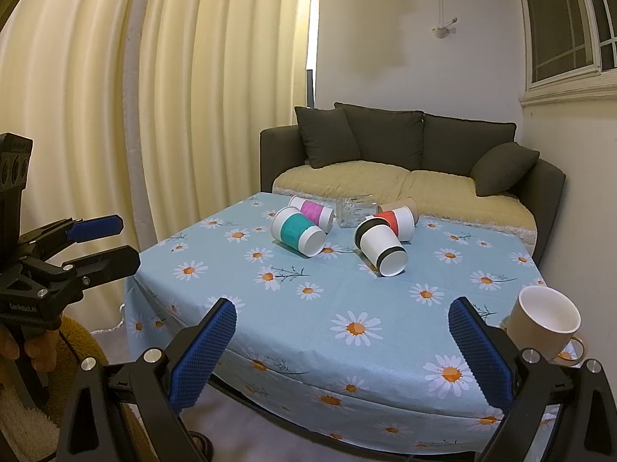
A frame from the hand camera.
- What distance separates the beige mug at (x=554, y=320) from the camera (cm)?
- 23.8 centimetres
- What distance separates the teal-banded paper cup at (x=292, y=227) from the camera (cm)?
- 47.0 centimetres
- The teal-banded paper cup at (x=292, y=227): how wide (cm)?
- 6.1 centimetres
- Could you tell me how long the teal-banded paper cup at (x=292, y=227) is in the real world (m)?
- 0.108 metres
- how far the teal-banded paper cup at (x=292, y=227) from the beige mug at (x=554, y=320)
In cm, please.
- 44.4 centimetres
